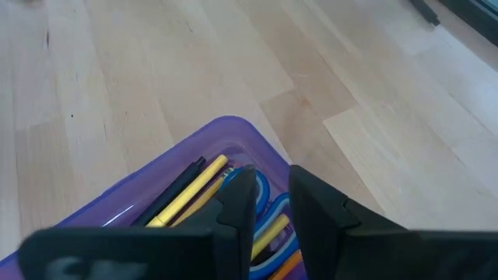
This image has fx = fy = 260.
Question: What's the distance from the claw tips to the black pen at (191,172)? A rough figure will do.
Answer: About 13cm straight-line.

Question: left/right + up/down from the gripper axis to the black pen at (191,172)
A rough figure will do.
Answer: It's 6cm left and 5cm down.

